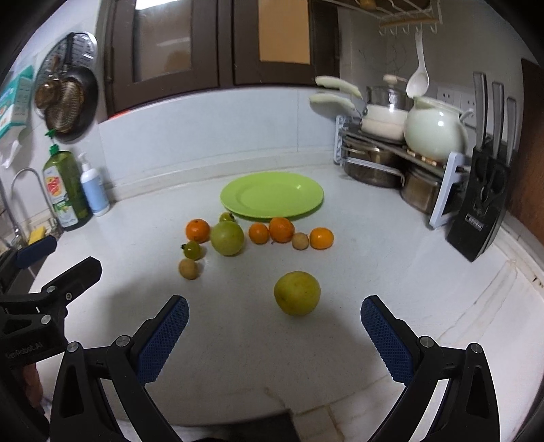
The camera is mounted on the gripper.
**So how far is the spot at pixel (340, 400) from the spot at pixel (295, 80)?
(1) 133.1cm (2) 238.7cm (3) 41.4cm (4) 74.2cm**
4

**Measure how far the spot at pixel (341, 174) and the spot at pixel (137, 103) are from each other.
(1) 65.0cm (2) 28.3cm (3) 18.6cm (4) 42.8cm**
1

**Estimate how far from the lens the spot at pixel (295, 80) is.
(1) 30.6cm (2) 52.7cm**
2

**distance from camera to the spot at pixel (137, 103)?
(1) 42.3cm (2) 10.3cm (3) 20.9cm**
1

